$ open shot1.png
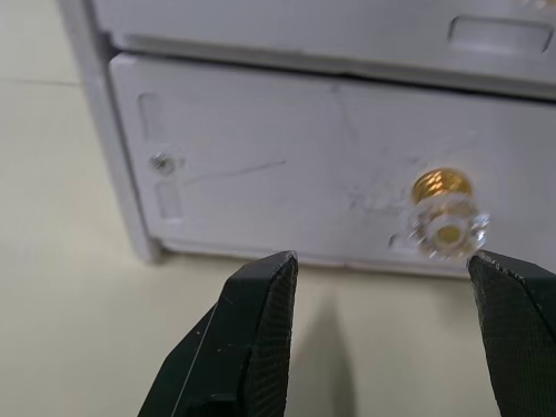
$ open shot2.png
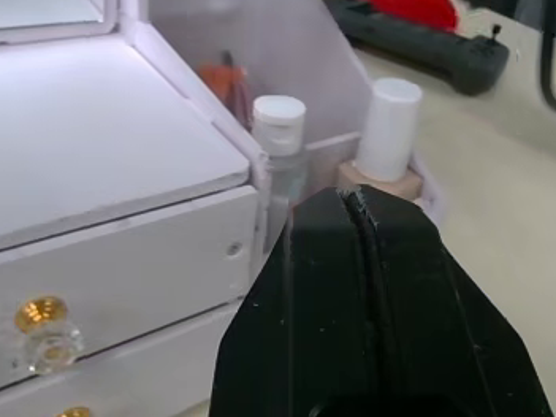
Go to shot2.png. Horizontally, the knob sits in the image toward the left.
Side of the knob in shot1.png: right.
